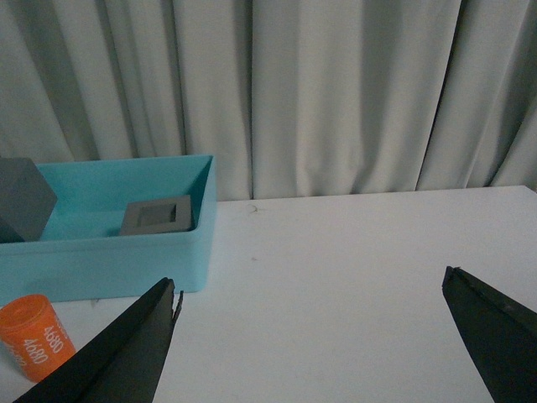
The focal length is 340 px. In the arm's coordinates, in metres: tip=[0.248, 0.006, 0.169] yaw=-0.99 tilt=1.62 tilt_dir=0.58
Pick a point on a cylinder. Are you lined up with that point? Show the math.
Cylinder: pixel (33, 337)
Where the gripper would land, going straight down: below the picture
Gap right in the picture ≈ -0.237 m
Gap up in the picture ≈ 0.140 m
Picture right, in the arm's axes = (cos(yaw), sin(yaw)) = (cos(-0.99), sin(-0.99)) = (0.549, -0.836)
Picture up, in the arm's axes = (-sin(yaw), cos(yaw)) = (0.836, 0.549)
Move = gap right * picture right + gap up * picture up = -0.237 * (0.549, -0.836) + 0.140 * (0.836, 0.549) = (-0.013, 0.275) m
Target = tip + move = (0.248, 0.006) + (-0.013, 0.275) = (0.235, 0.281) m
Length of the move = sqrt((-0.013)^2 + 0.275^2) = 0.275 m
Lined up (within 0.02 m)? 0.275 >= 0.02, so no
